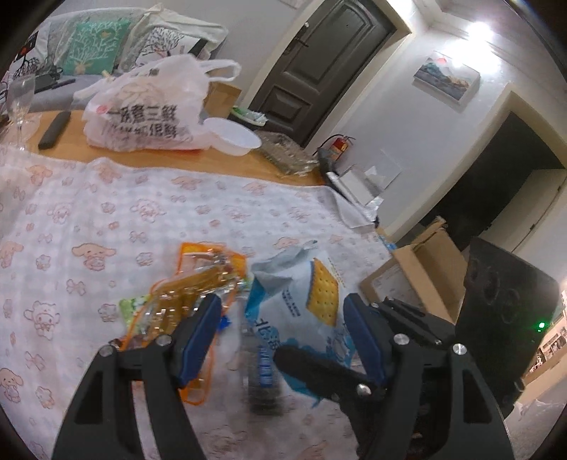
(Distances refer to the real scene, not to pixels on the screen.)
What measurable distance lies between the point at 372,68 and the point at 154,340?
2.550m

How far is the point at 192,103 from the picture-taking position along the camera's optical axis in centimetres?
26.2

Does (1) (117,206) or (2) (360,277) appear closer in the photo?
(1) (117,206)

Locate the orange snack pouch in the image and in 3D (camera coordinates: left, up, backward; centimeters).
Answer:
(188, 294), at (8.3, -4.8, -17.4)

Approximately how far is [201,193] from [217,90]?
74.8 cm

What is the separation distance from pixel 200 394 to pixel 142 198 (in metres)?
0.237

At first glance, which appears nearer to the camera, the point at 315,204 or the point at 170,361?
the point at 170,361

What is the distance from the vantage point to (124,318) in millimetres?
144

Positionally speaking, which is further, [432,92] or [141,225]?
[432,92]

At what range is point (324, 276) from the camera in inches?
4.85

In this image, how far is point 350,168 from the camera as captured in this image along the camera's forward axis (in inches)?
20.34

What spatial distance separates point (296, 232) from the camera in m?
0.375

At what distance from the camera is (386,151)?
173.0cm

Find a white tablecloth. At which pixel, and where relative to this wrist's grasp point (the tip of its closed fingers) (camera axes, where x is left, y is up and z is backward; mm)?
(106,219), offset (202, 57, -58)

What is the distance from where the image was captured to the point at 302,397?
0.182m

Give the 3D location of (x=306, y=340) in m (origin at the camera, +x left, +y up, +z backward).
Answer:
(-0.012, -0.052, -0.103)

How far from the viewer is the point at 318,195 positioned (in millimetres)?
527

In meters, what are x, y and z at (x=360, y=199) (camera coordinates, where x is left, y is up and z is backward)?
(-0.200, 0.105, -0.530)

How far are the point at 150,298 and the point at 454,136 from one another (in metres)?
2.024
